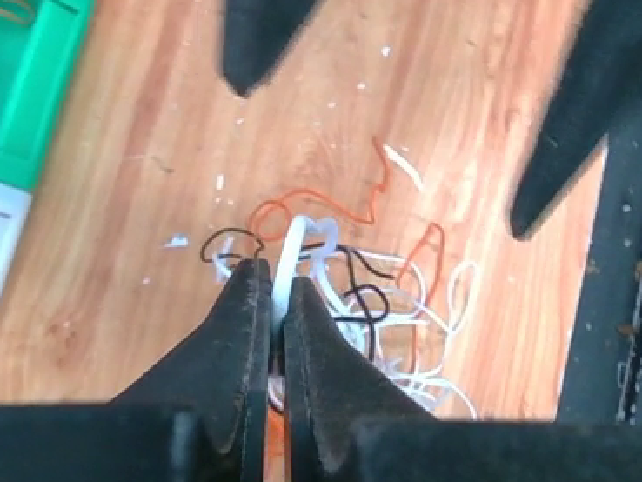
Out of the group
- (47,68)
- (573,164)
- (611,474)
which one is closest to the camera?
(611,474)

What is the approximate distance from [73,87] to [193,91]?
73 mm

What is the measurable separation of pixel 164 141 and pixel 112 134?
0.032 metres

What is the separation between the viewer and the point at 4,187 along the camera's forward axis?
389 millimetres

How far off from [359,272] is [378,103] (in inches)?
3.94

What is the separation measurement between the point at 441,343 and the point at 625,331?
102 millimetres

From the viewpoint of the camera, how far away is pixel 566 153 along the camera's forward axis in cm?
12.3

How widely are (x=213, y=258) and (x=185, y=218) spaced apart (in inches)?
1.12

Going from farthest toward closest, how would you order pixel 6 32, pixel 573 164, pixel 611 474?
pixel 6 32, pixel 573 164, pixel 611 474

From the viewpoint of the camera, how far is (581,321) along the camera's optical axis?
0.429 m

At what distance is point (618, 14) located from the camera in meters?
0.110

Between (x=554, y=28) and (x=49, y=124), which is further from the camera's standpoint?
(x=554, y=28)

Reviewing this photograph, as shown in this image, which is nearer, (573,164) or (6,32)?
(573,164)

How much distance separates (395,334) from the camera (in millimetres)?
423

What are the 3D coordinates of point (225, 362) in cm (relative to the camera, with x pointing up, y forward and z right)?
(-1.5, 9.5, -1.2)

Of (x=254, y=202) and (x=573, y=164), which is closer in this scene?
(x=573, y=164)

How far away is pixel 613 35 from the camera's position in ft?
0.367

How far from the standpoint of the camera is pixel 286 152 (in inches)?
17.20

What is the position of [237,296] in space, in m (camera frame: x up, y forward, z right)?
(-0.009, 0.124, -0.014)

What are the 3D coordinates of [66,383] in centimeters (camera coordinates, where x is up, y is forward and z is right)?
(-7.9, 41.8, -14.2)

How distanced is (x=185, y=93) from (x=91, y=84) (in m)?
0.058

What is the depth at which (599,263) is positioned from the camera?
433 mm

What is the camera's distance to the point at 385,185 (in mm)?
435
